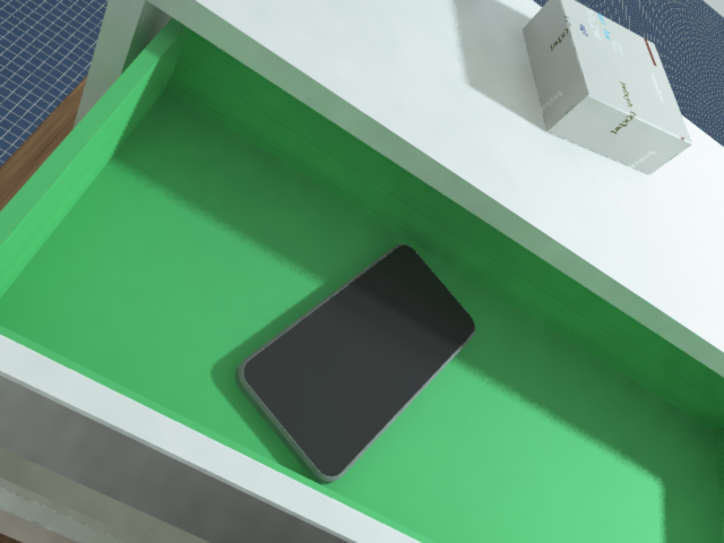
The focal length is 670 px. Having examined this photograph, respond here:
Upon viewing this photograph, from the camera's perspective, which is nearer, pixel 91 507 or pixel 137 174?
pixel 137 174

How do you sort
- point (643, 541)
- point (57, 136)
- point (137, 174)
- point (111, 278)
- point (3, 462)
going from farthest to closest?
point (57, 136)
point (3, 462)
point (643, 541)
point (137, 174)
point (111, 278)

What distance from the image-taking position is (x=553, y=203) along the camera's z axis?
1.253ft

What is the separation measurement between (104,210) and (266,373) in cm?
11.6

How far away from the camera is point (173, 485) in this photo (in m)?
0.249

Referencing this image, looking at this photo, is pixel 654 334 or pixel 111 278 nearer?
pixel 111 278

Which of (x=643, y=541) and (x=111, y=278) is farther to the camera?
(x=643, y=541)

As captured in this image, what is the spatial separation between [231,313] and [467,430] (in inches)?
6.01

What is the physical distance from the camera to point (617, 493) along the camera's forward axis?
1.397 ft

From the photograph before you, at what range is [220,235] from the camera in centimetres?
36.8

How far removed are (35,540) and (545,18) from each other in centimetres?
50.4

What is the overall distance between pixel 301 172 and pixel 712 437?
1.190 feet

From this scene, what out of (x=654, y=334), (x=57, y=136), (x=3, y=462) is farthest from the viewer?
(x=57, y=136)

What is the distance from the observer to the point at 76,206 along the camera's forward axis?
1.095 ft

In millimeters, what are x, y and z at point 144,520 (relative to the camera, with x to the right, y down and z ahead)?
(-176, 202, 543)

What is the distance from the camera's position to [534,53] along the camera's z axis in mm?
444

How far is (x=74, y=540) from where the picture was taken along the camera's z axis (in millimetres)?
449

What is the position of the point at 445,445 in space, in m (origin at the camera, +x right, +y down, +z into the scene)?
(0.047, 0.097, 0.377)

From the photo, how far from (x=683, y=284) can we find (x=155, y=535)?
43.7 cm

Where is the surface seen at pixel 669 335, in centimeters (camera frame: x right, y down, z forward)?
(18.2, 3.8, 39.8)

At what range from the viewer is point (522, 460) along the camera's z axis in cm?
40.0

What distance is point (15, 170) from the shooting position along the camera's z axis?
25.68 inches
